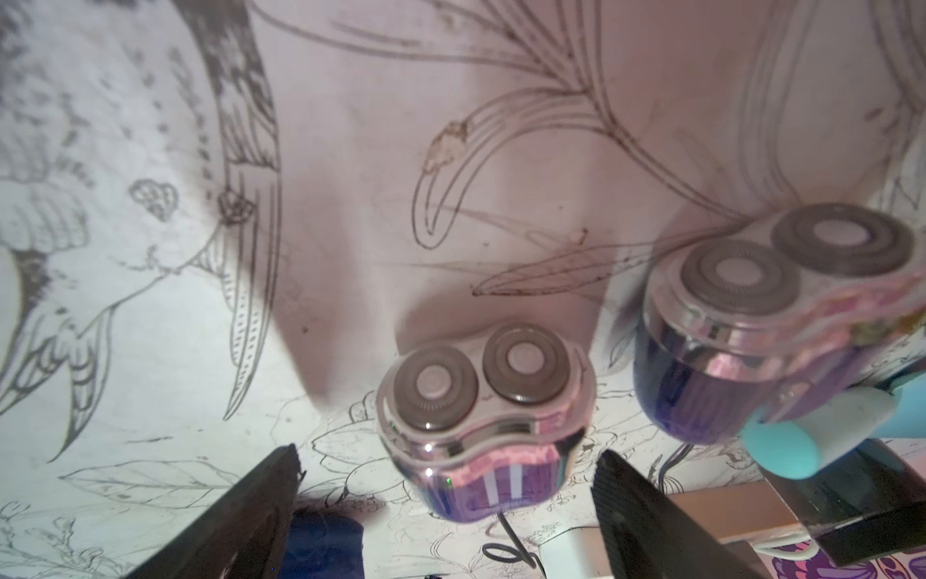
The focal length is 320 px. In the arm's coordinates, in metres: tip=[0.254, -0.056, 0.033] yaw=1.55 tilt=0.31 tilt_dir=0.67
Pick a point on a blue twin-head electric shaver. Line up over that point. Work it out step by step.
Blue twin-head electric shaver: at (481, 425)
Going straight down, the gripper lands at: (448, 467)
Offset right in the picture ≈ 0.007 m
Offset up in the picture ≈ 0.028 m
Picture right, in the arm's axes = (cos(yaw), sin(yaw)) = (cos(1.55), sin(1.55)) = (0.021, 1.000)
Picture up, in the arm's axes = (-sin(yaw), cos(yaw)) = (-1.000, 0.021)
Move = offset right · picture right + offset up · picture up = 0.007 · (0.021, 1.000) + 0.028 · (-1.000, 0.021) = (-0.028, 0.008) m
Goal = tip + move = (0.254, -0.056) + (-0.028, 0.008) = (0.226, -0.048) m
Distance to move = √((-0.028)² + 0.008²) = 0.029 m
Lined up already (within 0.02 m)? 0.029 ≥ 0.02, so no
